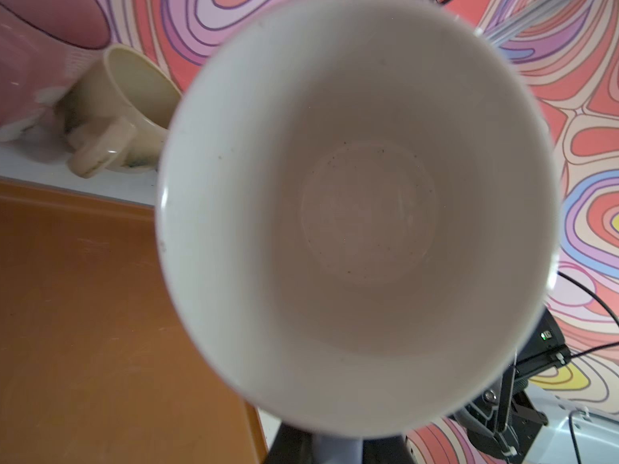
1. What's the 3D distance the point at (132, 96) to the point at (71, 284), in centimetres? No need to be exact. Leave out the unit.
18
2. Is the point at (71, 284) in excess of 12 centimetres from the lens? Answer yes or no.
yes
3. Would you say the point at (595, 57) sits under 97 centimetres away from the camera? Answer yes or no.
yes
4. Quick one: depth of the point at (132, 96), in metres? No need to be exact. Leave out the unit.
0.29
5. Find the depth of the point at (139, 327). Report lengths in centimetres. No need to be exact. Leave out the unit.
26
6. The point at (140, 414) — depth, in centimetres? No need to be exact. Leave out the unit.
23
